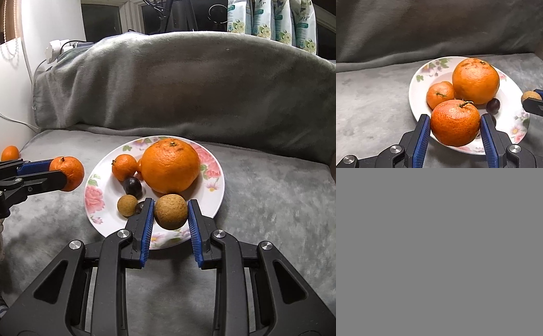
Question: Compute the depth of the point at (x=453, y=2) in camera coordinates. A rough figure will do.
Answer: 25 cm

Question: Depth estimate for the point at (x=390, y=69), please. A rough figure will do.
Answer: 27 cm

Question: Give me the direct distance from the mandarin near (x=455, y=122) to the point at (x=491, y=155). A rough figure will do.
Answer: 4 cm

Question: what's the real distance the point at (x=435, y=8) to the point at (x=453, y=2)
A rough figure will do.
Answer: 3 cm

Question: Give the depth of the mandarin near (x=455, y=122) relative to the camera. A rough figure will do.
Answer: 11 cm

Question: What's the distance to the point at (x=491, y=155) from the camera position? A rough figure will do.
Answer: 8 cm

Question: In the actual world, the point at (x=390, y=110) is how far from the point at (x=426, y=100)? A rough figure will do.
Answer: 5 cm

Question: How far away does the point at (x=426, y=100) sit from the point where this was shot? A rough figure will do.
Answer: 21 cm

